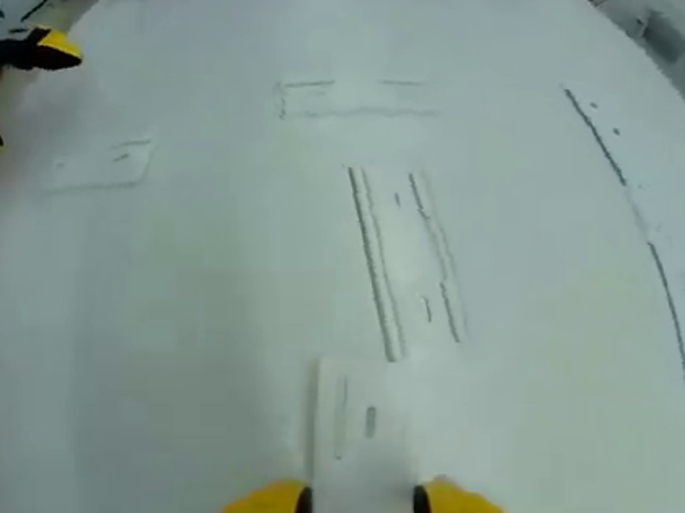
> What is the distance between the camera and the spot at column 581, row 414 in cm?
I'd say 13.4 centimetres.
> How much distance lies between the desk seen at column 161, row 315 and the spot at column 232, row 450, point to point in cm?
Approximately 6.9 centimetres.
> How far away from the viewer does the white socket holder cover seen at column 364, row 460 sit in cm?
The white socket holder cover seen at column 364, row 460 sits about 12.0 centimetres away.
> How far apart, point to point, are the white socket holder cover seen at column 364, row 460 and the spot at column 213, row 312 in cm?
They're about 9.1 centimetres apart.
